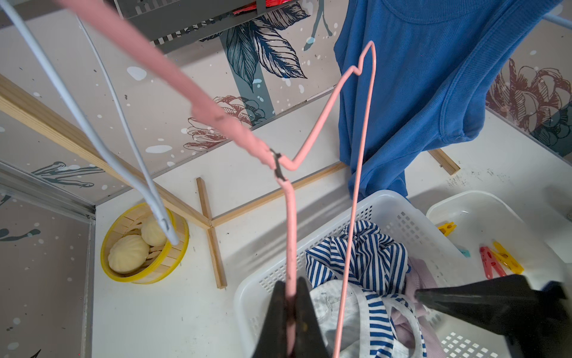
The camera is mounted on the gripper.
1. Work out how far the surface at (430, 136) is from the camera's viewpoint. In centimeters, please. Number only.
28.2
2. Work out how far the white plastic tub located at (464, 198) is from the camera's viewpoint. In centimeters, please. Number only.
40.7
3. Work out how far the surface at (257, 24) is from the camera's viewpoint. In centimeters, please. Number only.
50.2
